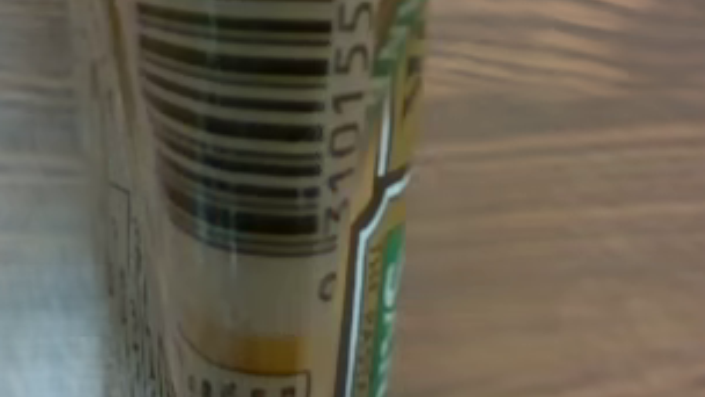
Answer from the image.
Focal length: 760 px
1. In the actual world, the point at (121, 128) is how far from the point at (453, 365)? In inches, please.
4.9 in.
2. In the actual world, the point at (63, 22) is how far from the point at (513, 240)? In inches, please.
5.4 in.
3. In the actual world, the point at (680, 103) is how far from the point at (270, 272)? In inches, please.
7.5 in.
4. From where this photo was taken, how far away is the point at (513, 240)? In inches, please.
8.8 in.
